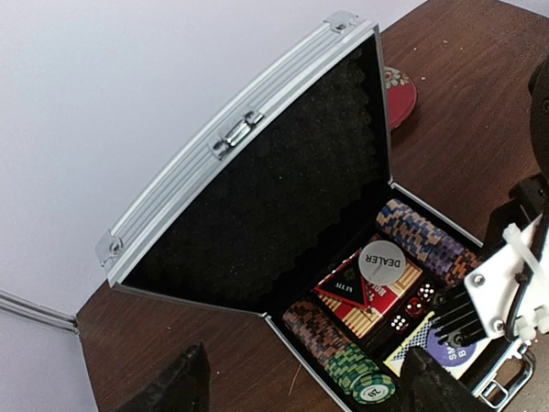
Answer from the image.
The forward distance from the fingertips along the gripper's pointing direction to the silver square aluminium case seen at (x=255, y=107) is 9 centimetres.
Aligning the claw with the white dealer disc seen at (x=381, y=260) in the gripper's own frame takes 8 centimetres right and 8 centimetres down.
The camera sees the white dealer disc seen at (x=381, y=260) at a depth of 29 centimetres.
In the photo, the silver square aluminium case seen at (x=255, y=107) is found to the left of the gripper.
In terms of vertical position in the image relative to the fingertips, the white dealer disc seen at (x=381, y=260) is further up.
